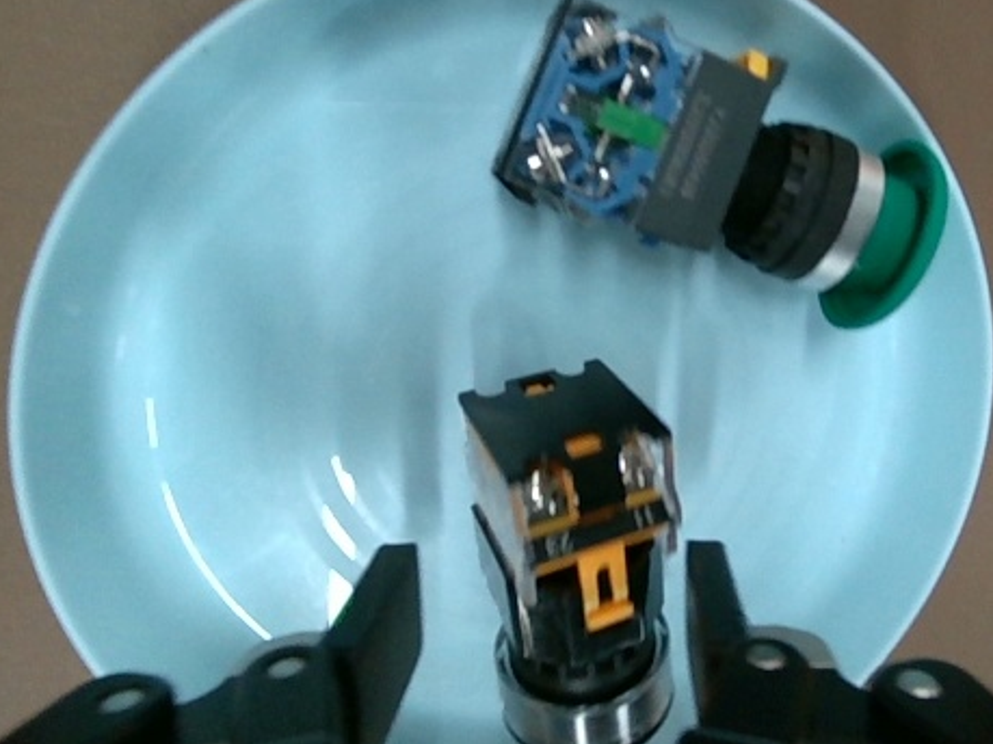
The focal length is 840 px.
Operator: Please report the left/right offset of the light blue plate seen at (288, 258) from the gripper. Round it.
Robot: Left 5 cm
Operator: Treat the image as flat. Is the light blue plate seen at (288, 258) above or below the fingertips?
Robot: Above
